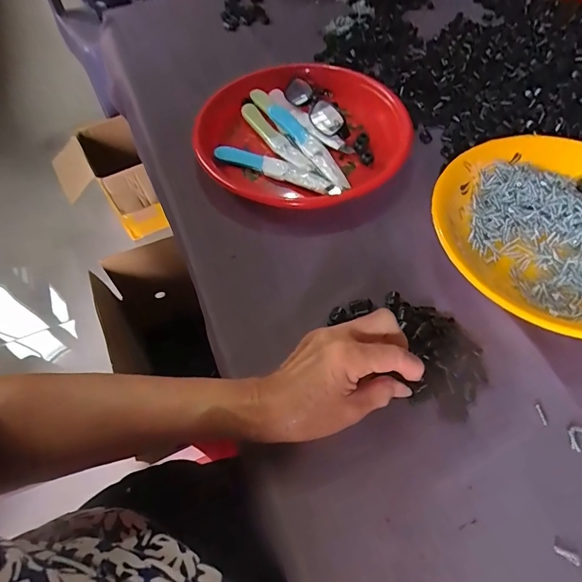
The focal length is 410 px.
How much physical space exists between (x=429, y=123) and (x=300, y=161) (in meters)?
0.18

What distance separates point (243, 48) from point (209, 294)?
59.2 centimetres

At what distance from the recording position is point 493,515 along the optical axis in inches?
11.57

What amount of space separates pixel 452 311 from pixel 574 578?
207mm

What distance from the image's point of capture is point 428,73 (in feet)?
1.77

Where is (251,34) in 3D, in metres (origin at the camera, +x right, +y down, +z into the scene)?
(-0.070, -0.447, 0.713)

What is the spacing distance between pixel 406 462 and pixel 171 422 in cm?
17.9

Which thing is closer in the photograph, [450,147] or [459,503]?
[459,503]

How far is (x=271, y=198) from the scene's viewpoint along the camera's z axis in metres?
0.46

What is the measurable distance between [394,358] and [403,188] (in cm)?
22.5

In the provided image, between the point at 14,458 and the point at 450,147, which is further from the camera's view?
the point at 450,147

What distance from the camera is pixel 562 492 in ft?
0.98

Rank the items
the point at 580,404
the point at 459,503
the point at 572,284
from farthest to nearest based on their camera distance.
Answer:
the point at 572,284, the point at 580,404, the point at 459,503

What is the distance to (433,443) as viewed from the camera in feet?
1.04

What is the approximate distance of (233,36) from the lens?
0.72 meters

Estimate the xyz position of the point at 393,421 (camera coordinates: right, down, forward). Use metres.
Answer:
(0.081, 0.103, 0.324)

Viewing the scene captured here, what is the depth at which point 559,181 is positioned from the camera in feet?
1.41

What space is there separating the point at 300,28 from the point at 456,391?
753 millimetres

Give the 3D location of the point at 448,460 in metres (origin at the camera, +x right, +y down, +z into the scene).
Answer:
(0.120, 0.129, 0.313)

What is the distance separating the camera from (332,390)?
0.931 ft

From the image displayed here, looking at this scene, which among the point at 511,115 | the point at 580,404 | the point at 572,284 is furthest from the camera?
the point at 511,115

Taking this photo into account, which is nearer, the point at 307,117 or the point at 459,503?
the point at 459,503

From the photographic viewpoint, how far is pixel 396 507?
0.984 ft
